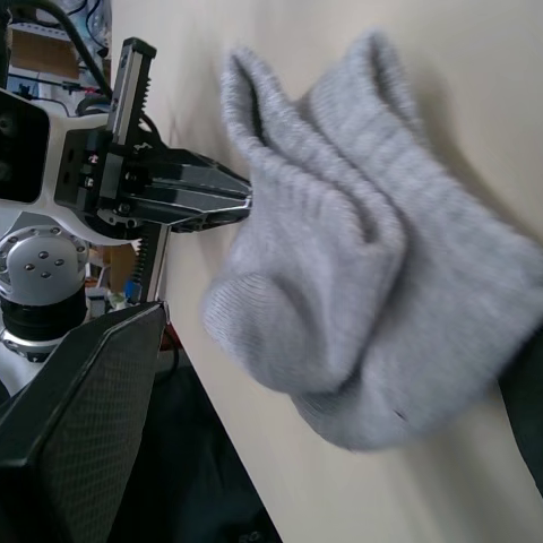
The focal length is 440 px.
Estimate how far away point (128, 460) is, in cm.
7.9
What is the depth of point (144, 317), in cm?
9.0
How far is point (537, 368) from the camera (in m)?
0.077
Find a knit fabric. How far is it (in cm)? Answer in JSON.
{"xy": [373, 294], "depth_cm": 8.8}
